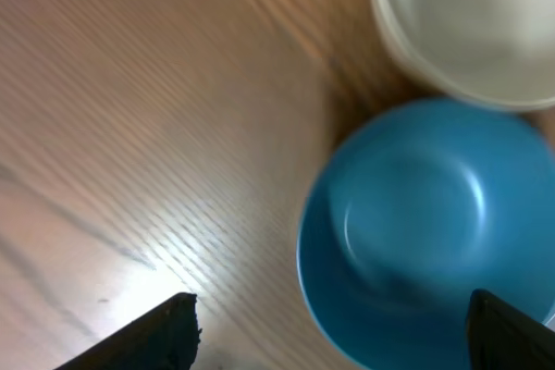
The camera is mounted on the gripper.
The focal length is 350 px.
Question: Is the blue cup at column 439, row 214 sitting left or right of the fingertips?
Answer: right

Question: Along the gripper's pointing direction, would the blue cup at column 439, row 214 lie beyond a 30 centimetres advance?
Answer: No

